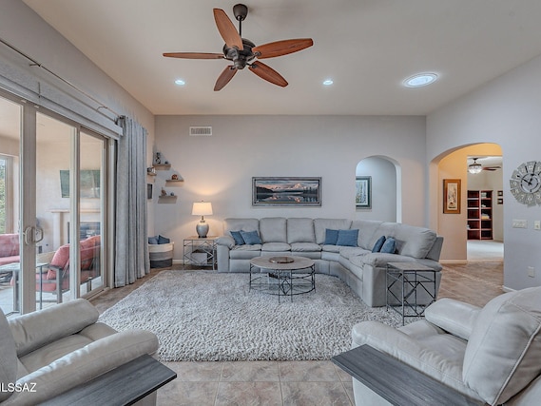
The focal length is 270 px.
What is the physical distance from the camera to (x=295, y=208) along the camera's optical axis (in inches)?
223

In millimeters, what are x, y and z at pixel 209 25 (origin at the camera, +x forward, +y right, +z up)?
(2689, -622, 1800)

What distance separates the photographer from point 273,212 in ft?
18.4

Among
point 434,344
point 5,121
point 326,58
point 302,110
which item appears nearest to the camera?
point 434,344

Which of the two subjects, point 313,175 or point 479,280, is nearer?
point 479,280

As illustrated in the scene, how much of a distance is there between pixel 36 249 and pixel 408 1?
4189mm

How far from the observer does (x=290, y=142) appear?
18.5 feet

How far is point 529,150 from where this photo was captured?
3.69 metres

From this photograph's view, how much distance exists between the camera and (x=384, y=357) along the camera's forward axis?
118 centimetres

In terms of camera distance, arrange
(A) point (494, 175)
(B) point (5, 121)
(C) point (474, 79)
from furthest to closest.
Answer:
(A) point (494, 175), (C) point (474, 79), (B) point (5, 121)

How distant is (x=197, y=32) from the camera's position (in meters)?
2.80

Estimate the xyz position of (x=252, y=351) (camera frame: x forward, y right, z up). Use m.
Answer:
(2.23, -0.16, -1.23)

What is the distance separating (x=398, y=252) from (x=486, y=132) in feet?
7.87

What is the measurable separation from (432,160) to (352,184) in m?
1.61

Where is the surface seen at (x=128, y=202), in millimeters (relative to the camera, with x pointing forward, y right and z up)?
(4005, -2177, 15)

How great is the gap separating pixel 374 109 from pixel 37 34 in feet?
16.7

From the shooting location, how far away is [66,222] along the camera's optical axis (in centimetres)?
304

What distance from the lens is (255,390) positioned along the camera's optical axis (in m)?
1.80

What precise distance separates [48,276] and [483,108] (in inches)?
248

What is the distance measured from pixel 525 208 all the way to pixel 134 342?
4788mm

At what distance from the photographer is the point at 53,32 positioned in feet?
8.67

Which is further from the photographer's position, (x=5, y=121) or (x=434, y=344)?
(x=5, y=121)

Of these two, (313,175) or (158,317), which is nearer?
(158,317)
